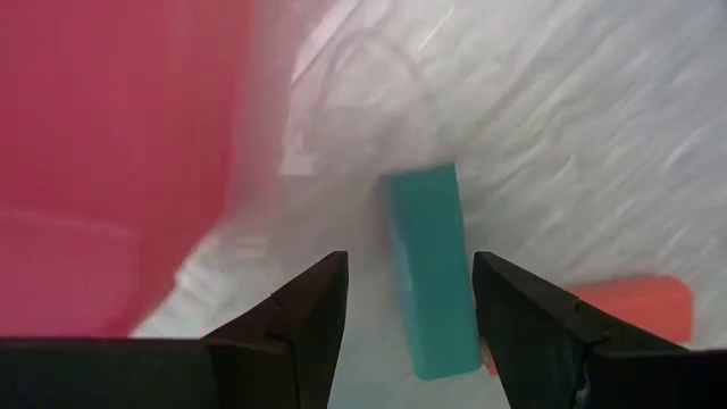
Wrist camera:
Looking at the image, is the teal block @ [432, 267] situated on the gripper's left or right? Tell me briefly.
Looks like right.
What movement along the gripper's own three axes takes its tips to the pink bin @ [114, 148]? Tell me briefly.
9.6 cm to the left, 3.2 cm up and 2.6 cm forward in the hand's frame.
Determine the vertical component, in the gripper camera image, of the red block @ [636, 307]'s offset from the gripper's pointing line. Tell me briefly.
Estimate: 2.3 cm down.
